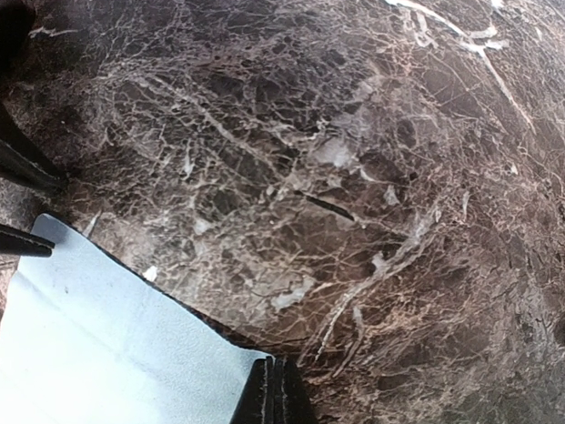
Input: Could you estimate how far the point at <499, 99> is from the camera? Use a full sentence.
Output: The z-distance from the camera to the point at <499, 99> is 11cm.
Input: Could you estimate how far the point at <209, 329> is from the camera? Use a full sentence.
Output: The z-distance from the camera to the point at <209, 329> is 10cm.
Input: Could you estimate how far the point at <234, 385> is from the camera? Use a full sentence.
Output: The z-distance from the camera to the point at <234, 385> is 10cm.
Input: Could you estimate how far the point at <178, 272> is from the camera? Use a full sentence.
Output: The z-distance from the camera to the point at <178, 272> is 10cm.
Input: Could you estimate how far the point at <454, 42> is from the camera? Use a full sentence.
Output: The z-distance from the camera to the point at <454, 42> is 11cm.
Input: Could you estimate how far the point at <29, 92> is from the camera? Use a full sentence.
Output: The z-distance from the camera to the point at <29, 92> is 11cm.
